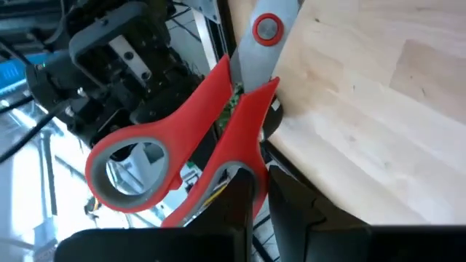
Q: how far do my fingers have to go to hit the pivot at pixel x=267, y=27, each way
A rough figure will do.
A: 0 cm right, 6 cm up and 2 cm forward.
